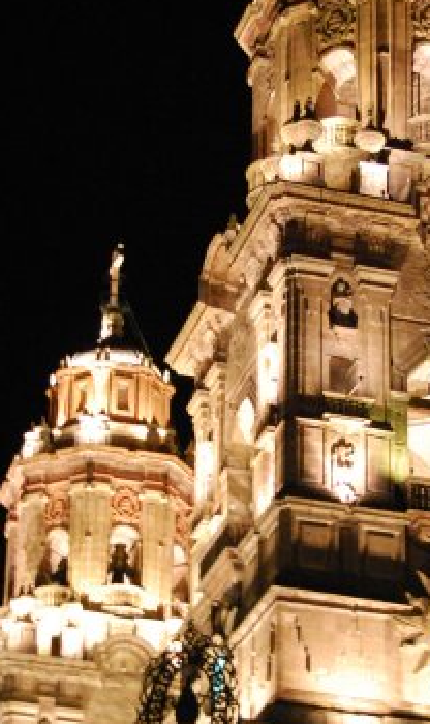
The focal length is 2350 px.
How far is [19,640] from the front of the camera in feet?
188

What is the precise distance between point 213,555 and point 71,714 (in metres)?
9.28

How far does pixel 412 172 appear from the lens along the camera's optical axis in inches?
1990

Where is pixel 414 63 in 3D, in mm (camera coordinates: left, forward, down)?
(-4475, 52970, -6697)

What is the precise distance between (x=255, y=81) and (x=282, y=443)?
12.9m

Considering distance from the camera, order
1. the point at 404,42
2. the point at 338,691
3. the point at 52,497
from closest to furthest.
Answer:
the point at 338,691
the point at 404,42
the point at 52,497

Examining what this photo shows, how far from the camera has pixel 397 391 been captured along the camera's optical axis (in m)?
47.4

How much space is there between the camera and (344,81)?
5424cm

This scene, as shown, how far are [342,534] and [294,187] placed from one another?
760 cm

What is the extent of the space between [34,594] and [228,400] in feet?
33.0

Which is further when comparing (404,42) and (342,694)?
(404,42)

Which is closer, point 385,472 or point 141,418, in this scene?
point 385,472

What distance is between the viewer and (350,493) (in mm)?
45876

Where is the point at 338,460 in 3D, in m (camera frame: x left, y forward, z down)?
(-2.42, 46.21, 1.93)

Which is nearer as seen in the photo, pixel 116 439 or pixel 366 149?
pixel 366 149

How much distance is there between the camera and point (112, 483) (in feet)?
203

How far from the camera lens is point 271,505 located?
1792 inches

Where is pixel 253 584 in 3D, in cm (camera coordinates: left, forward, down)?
(-75, 4632, 438)

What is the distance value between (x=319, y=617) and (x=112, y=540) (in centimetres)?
1777

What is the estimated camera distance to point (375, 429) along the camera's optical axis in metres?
46.6

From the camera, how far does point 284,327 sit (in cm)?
4762

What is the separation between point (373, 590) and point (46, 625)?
1523 cm

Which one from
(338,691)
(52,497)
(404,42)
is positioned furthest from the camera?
(52,497)
